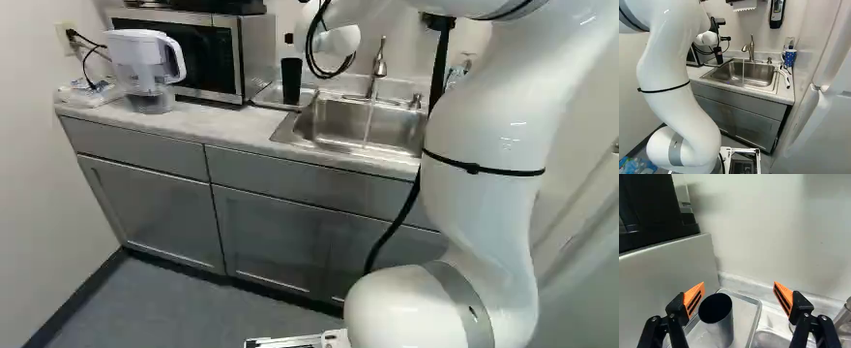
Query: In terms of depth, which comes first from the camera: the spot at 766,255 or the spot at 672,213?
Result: spot at 672,213
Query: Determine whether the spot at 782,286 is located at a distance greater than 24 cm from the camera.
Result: no
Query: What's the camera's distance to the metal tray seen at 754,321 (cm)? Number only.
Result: 34.7
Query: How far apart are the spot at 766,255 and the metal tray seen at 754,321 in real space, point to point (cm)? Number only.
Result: 26.9
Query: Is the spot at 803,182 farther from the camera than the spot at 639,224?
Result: yes
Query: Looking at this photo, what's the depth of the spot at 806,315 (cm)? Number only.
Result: 10.2
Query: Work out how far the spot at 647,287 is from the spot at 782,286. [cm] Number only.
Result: 29.0
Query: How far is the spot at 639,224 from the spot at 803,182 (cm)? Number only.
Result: 41.9
